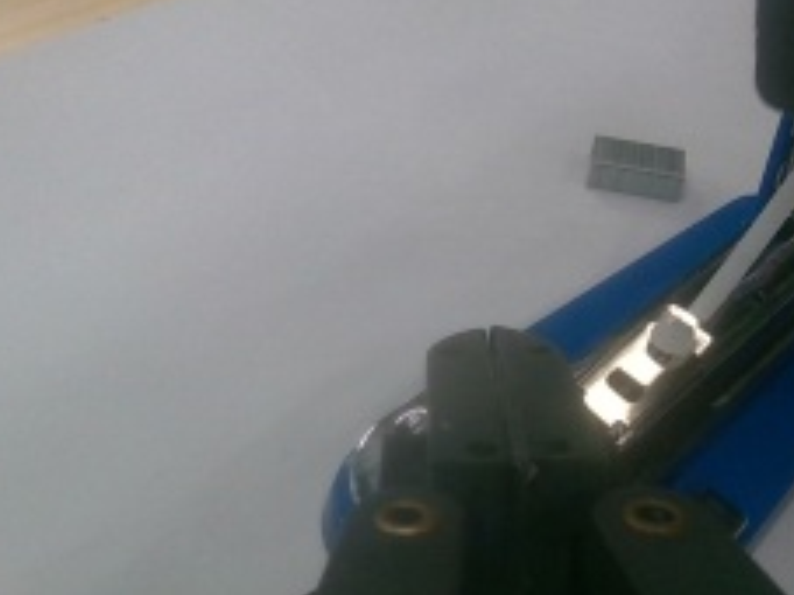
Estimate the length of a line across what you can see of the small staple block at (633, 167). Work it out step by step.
True size ≈ 2.3 cm
Opposite edges: (594, 161), (683, 176)
Apparent size = √((683 - 594)² + (176 - 161)²) = 90 px
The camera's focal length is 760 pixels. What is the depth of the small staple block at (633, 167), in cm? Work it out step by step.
Depth = focal length · true size / apparent size = 760 · 2.3 / 90 = 19.4 cm
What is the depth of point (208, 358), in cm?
15.8
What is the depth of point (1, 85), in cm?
21.8
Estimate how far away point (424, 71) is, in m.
0.23
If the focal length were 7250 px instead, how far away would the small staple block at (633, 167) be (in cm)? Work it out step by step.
Depth = focal length · true size / apparent size = 7250 · 2.3 / 90 = 185.3 cm
